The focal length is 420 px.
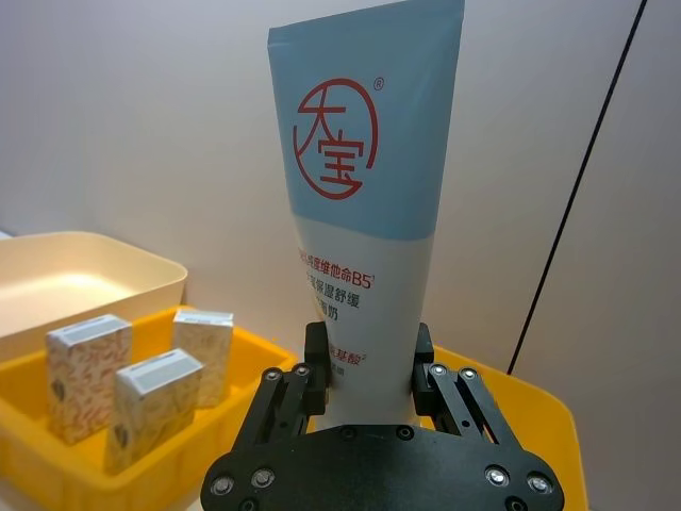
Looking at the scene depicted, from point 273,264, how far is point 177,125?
249mm

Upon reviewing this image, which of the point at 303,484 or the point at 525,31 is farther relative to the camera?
the point at 525,31

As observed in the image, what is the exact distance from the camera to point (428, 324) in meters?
0.491

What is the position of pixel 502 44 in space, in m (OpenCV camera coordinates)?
(0.160, -0.211, 0.414)

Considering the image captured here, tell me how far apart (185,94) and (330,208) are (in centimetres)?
54.3

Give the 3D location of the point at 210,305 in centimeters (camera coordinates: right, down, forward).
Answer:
(-19.9, 7.5, 62.9)

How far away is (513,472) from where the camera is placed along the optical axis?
10.7 centimetres

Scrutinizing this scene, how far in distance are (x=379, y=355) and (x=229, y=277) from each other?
0.490m

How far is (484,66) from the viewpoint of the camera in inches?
16.68

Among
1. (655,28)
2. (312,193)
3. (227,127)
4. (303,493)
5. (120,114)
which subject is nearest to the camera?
(303,493)

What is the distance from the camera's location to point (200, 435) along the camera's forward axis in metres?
0.336

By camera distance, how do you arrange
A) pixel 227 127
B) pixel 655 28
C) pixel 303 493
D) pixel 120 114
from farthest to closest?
pixel 120 114
pixel 227 127
pixel 655 28
pixel 303 493

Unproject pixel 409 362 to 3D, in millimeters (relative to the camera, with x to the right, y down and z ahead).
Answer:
(24, 39, 151)

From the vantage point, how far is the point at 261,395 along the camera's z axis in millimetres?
143

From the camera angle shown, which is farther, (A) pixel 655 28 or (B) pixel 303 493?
(A) pixel 655 28

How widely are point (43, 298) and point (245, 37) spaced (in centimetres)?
46.9

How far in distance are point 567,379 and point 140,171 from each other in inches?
25.18

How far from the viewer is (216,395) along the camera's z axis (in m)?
0.455

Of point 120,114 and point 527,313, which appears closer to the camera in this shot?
point 527,313

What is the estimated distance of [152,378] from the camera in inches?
12.76

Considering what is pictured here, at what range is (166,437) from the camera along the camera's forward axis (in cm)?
34.6

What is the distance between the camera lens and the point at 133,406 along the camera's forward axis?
31.3 cm

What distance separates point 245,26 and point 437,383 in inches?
21.10
